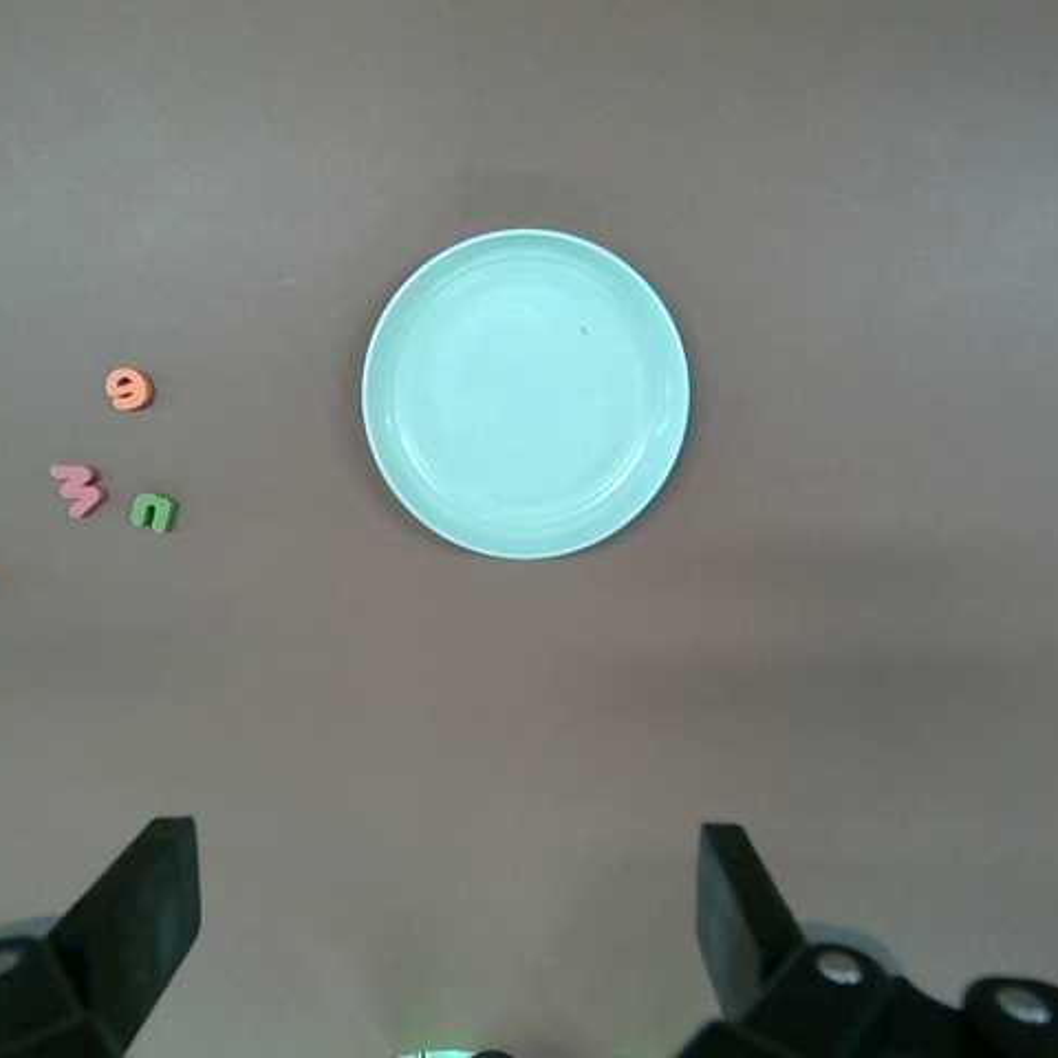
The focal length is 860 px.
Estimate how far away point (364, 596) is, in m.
0.571
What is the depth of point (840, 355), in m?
0.536
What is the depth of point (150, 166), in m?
0.512
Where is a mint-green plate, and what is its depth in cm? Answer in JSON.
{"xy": [523, 391], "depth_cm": 53.8}
